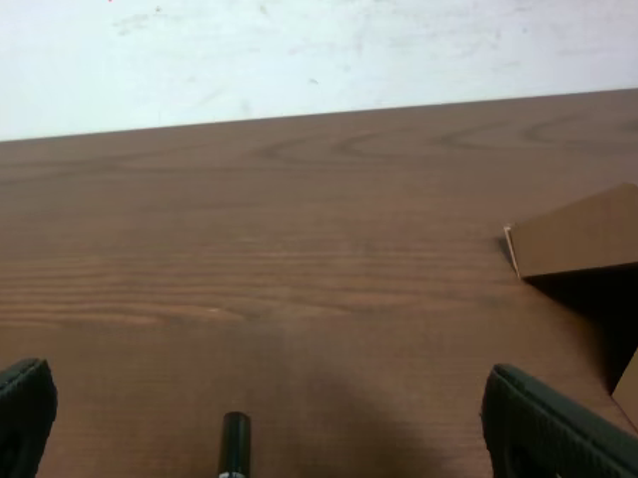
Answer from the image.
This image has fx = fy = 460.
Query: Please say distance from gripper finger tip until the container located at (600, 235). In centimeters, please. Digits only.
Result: 23.0
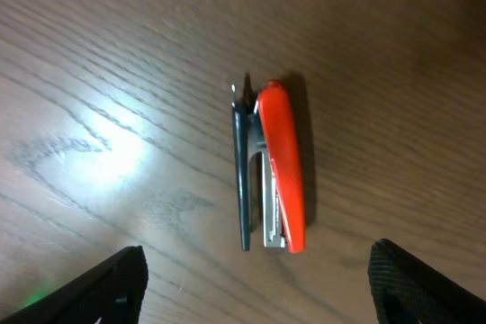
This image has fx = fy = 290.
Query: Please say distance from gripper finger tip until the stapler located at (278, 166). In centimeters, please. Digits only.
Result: 7.3
